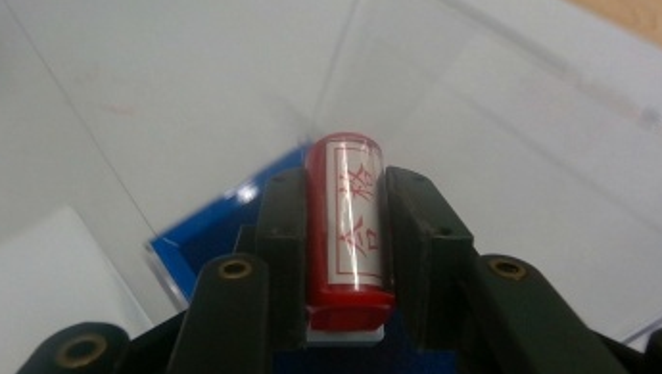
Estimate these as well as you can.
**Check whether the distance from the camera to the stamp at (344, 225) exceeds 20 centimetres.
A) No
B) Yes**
A

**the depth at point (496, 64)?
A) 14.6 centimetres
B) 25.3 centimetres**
B

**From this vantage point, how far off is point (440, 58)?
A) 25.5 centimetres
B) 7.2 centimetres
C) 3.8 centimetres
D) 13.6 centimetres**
A

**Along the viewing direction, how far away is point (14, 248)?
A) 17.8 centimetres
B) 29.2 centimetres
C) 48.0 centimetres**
A

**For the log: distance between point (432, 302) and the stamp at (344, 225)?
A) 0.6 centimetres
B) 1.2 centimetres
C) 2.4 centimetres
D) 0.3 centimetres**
C

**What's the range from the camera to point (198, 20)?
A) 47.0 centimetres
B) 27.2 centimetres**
B

